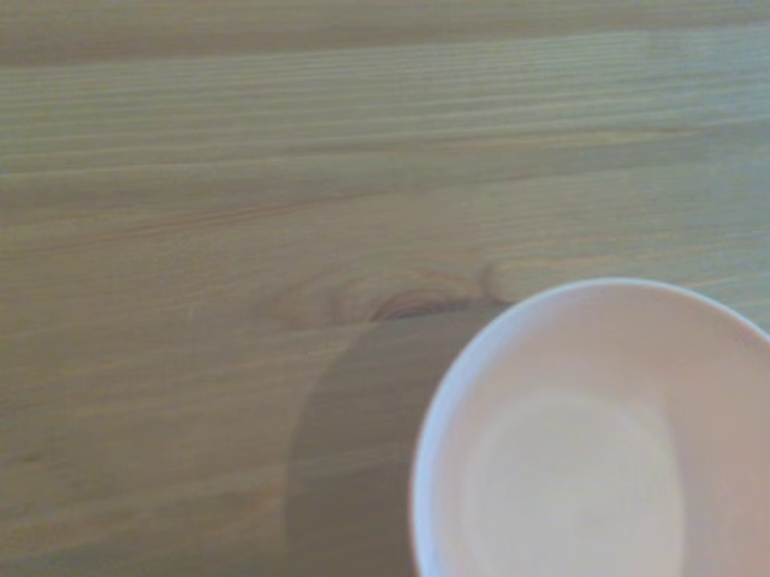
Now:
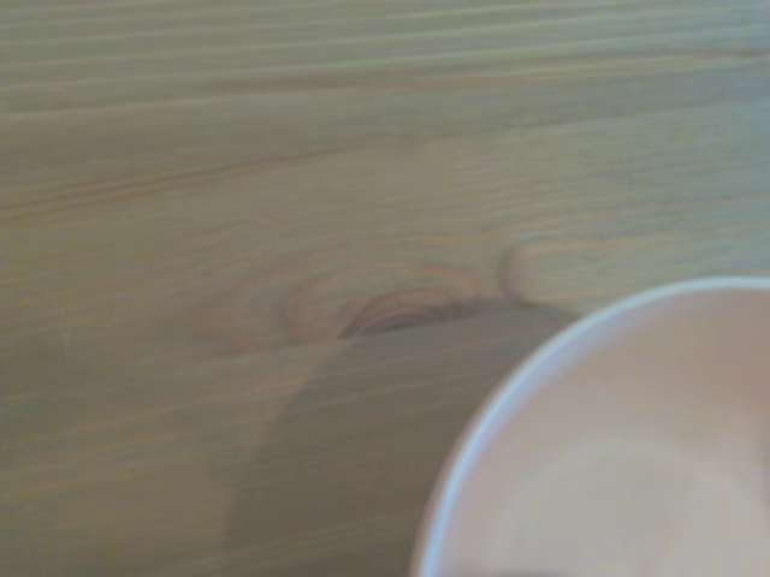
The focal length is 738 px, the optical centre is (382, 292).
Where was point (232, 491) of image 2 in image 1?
[296, 420]
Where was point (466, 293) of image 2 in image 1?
[458, 294]
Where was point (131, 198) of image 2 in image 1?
[231, 223]
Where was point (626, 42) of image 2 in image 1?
[577, 122]
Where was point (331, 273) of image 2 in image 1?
[365, 277]
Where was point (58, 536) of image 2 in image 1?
[181, 444]
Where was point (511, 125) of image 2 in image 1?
[493, 179]
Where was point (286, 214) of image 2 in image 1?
[335, 236]
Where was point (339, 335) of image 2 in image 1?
[370, 320]
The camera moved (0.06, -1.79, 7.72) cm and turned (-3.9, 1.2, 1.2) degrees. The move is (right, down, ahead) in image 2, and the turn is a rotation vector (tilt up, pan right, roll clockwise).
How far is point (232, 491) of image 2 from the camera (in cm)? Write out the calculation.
Match in image 1: (296, 420)
Lens distortion: small
Without the rotation = (296, 420) rotated by (3.9, -1.2, -1.2) degrees = (283, 371)
Shift in y = 371 - 491 = -120 px
Pixels from centre = 371 - 292 = 79 px
Depth = (focal length * move down - pixels from centre * move ahead) / shift = (738 * (-1.79) - 79 * 7.72) / (-120) = (-1321.02 - 609.88) / (-120) = -1930.9 / (-120) = 16.1 cm
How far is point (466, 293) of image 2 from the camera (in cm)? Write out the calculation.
Match in image 1: (458, 294)
Lens distortion: small
Without the rotation = (458, 294) rotated by (3.9, -1.2, -1.2) degrees = (442, 242)
Shift in y = 242 - 293 = -51 px
Pixels from centre = 242 - 292 = -50 px
Depth = (focal length * move down - pixels from centre * move ahead) / shift = (738 * (-1.79) - (-50) * 7.72) / (-51) = (-1321.02 - (-386)) / (-51) = -935.02 / (-51) = 18.3 cm
